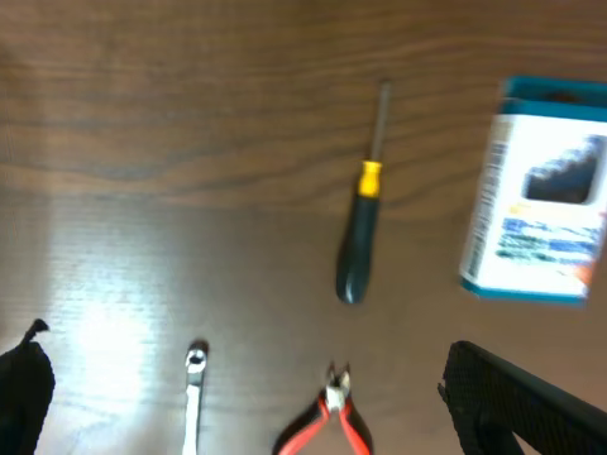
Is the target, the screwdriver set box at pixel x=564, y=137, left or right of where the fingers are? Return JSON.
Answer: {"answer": "right"}
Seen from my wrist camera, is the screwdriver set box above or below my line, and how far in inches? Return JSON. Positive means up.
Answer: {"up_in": 0.6}
